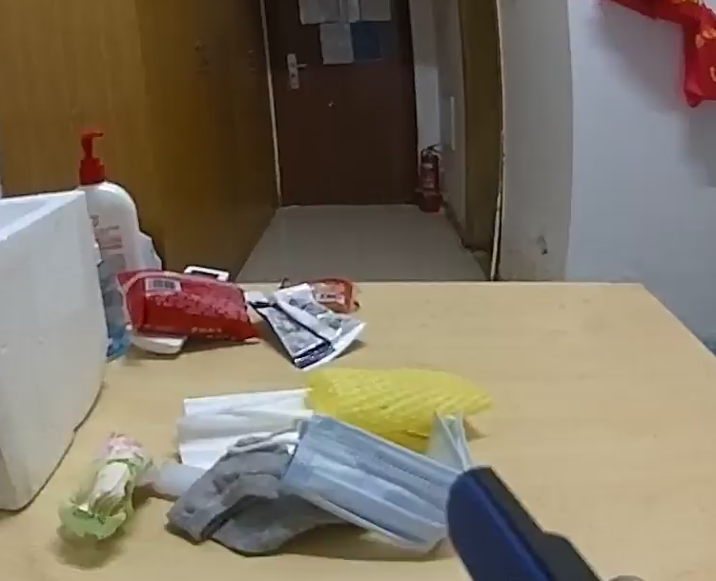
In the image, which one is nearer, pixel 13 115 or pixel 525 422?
pixel 525 422

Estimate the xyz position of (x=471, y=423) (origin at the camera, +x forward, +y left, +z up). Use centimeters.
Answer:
(40.1, -8.3, -9.1)

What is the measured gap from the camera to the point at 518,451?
1.214 feet

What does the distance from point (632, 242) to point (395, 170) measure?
8.821 ft

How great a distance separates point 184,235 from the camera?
2.012 metres

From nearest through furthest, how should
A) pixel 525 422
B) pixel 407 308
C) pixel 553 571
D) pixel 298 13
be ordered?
pixel 553 571 < pixel 525 422 < pixel 407 308 < pixel 298 13

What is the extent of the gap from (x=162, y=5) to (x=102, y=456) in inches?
73.96

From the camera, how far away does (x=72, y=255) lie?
0.365 metres

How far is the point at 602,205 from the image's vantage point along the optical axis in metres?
1.622

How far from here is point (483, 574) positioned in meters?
0.092

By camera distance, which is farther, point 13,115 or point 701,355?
point 13,115

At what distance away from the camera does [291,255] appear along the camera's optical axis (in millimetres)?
3180

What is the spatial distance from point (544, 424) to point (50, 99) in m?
1.781

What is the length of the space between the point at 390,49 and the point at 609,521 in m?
4.021

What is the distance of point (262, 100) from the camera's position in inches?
146.18

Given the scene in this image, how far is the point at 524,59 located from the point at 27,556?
207.4cm

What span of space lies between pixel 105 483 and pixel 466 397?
228mm

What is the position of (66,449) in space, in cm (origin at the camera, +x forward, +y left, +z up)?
(34.7, 19.2, -10.9)

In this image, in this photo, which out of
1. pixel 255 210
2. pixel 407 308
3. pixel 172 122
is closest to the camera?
pixel 407 308

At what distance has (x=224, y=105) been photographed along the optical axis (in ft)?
8.694

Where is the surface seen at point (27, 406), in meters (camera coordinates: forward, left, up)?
(0.297, 0.190, -0.069)

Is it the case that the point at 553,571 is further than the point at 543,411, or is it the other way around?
the point at 543,411

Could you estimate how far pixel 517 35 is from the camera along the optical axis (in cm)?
195.6
